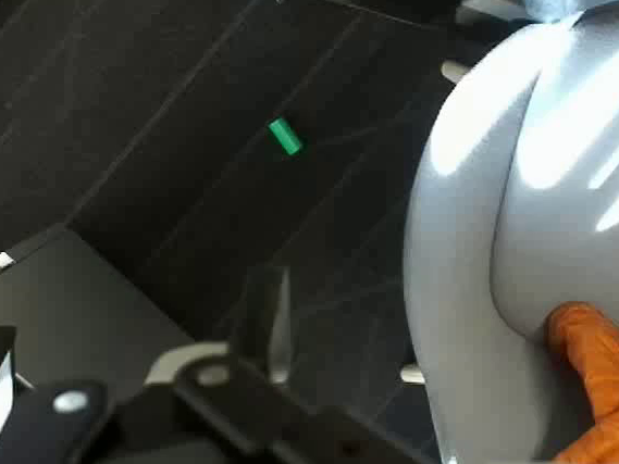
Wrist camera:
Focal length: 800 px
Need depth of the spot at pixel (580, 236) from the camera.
98.9cm

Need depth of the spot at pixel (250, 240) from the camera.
133.9cm

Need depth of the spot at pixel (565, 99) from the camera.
92.9cm

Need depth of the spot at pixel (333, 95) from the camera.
130.6cm

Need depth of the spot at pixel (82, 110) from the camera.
129.7cm

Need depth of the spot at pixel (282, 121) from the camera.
130.6cm

